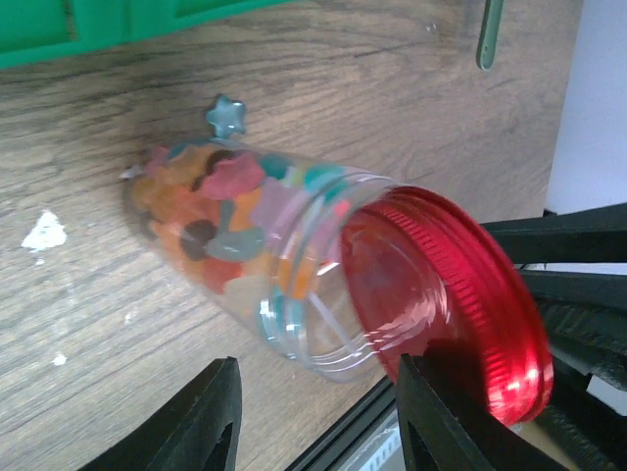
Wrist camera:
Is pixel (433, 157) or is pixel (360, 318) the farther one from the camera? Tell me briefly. Checking pixel (433, 157) against pixel (360, 318), the farther from the camera turns out to be pixel (433, 157).
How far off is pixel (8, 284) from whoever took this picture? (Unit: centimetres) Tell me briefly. Pixel (8, 284) sits 15.0 centimeters from the camera.
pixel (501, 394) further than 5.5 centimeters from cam Yes
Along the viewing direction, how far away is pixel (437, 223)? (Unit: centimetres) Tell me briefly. Along the camera's viewing axis, pixel (437, 223) is 8.7 centimeters out.
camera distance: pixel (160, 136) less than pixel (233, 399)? No
